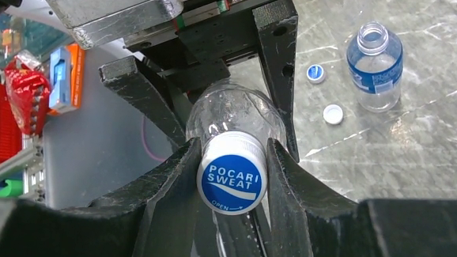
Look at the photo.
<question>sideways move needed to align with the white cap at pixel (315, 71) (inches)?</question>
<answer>Right: 4.9in.</answer>
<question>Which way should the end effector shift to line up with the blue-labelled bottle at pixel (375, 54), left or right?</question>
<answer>Right.</answer>
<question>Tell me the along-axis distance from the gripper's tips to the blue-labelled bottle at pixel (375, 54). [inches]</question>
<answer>7.1in.</answer>
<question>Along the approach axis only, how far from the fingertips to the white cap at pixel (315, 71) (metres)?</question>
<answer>0.314m.</answer>
